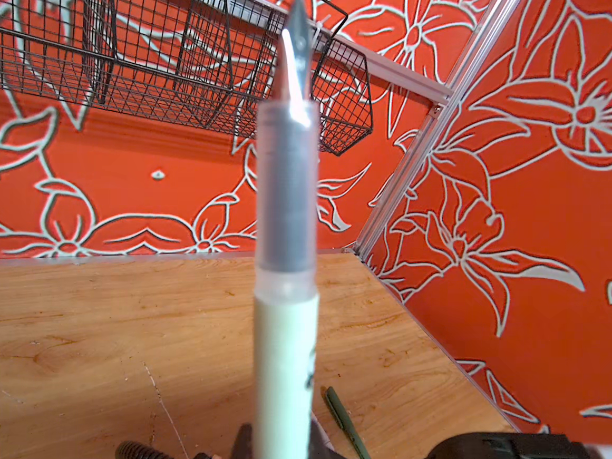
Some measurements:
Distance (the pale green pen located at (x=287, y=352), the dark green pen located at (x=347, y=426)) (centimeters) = 48
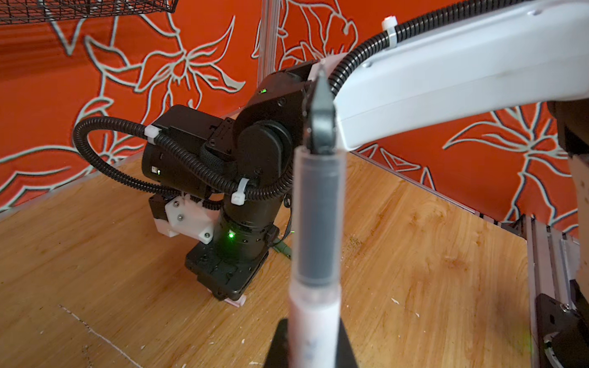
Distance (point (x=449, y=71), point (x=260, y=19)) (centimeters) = 69
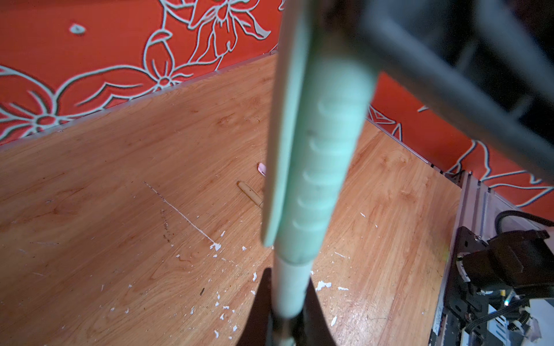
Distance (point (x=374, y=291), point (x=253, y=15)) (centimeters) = 72
